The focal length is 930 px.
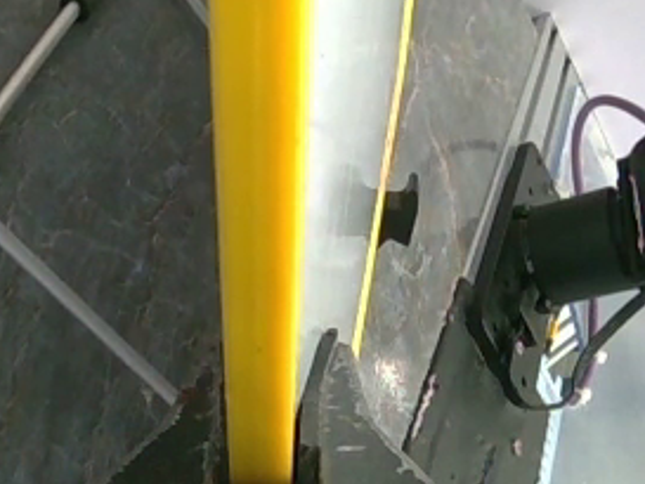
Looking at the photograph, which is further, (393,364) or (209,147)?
(393,364)

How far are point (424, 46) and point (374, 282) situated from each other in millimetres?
185

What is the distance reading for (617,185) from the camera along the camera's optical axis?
1.720 feet

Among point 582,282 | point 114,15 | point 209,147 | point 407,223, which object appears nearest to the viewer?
point 114,15

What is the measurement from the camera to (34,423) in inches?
9.60

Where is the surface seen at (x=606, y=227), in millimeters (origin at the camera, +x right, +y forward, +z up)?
(158, 527, 8)

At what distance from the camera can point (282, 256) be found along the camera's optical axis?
7.4 centimetres

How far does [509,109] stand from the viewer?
2.128 feet

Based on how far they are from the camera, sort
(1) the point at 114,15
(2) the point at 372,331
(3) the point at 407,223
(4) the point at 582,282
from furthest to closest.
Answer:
(4) the point at 582,282
(3) the point at 407,223
(2) the point at 372,331
(1) the point at 114,15

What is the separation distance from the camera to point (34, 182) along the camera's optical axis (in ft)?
0.869

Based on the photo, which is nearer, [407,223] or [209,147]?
[209,147]

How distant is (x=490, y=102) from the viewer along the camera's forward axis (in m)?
0.619

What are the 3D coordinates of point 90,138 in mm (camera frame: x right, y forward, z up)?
(-73, 290, 33)

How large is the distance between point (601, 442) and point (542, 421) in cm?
10.8

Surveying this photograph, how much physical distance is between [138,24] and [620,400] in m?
0.506

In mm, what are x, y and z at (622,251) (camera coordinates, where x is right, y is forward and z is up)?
(167, 523, -5)

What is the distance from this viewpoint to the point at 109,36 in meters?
0.310

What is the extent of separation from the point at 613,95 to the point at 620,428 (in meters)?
0.306

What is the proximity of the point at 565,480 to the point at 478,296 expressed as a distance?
139 mm

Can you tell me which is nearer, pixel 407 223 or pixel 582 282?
pixel 407 223

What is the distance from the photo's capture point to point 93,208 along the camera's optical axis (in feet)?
0.930

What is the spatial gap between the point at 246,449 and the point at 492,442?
41.2 cm

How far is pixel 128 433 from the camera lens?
27.1cm
